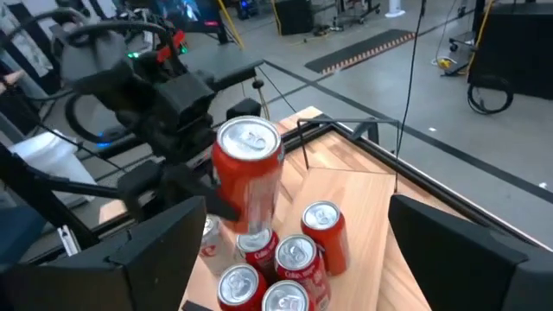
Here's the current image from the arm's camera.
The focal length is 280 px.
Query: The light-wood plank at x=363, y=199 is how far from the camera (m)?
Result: 0.569 m
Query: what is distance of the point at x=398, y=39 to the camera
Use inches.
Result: 138.3 in
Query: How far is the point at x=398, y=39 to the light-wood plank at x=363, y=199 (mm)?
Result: 3607 mm
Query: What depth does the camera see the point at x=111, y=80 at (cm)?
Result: 26.6 cm
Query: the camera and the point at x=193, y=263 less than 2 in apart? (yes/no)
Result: no
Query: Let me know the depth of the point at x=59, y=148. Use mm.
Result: 2143 mm
